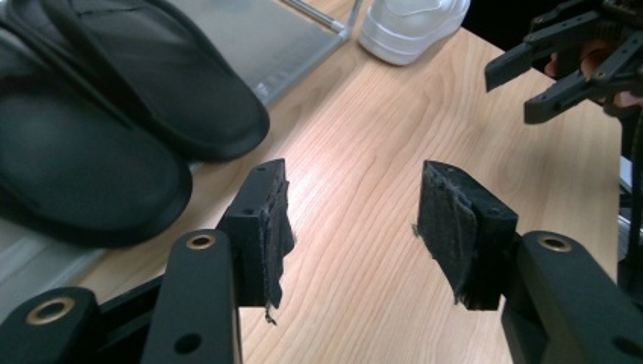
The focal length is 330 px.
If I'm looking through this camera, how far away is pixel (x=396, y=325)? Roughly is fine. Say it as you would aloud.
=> Twenty-four centimetres.
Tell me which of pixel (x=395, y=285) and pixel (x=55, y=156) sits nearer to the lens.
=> Pixel (x=55, y=156).
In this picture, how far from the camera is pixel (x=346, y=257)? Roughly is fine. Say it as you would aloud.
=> Twenty-six centimetres.
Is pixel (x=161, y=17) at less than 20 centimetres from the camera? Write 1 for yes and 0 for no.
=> 0
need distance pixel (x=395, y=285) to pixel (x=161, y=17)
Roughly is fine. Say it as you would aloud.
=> Thirty-one centimetres.
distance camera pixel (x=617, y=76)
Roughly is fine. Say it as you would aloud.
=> Twenty-two centimetres.
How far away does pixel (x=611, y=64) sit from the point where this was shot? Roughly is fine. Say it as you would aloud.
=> Twenty-three centimetres.
